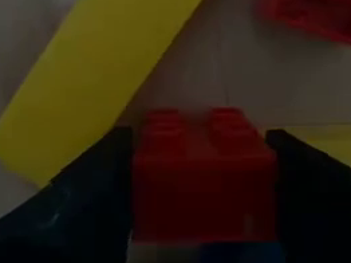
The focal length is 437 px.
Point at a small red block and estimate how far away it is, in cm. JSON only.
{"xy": [204, 173], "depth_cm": 8.5}
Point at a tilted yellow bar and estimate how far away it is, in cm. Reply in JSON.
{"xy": [110, 42], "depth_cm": 9.9}
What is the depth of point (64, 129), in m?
0.10
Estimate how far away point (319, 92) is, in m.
0.12
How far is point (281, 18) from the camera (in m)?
0.09
